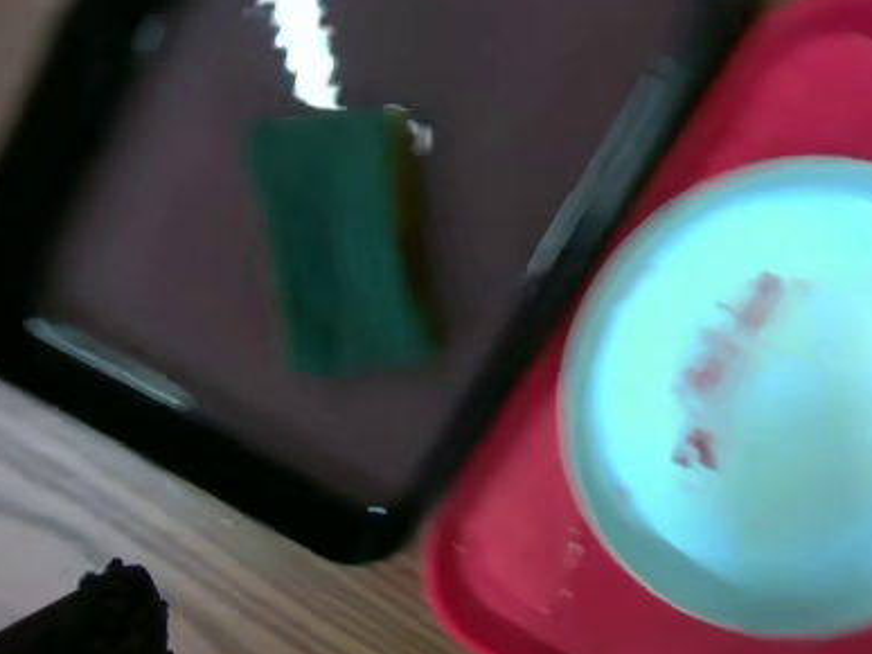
If a tool sits on the right side of the green sponge in the camera's view and pushes it sideways, will the green sponge move away from the gripper?
(A) no
(B) yes
=> (B) yes
If the black tray located at (93, 377) were pushed directly away from the centre of the photo, which way would it move in the image, left or right?
(A) right
(B) left
=> (B) left
